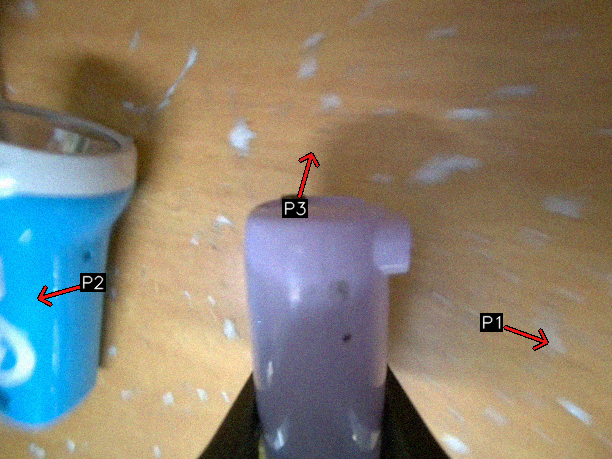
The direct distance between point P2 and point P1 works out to 18.5 cm.
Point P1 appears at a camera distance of 10.0 cm.
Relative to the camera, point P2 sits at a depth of 8.7 cm.
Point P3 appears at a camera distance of 9.7 cm.
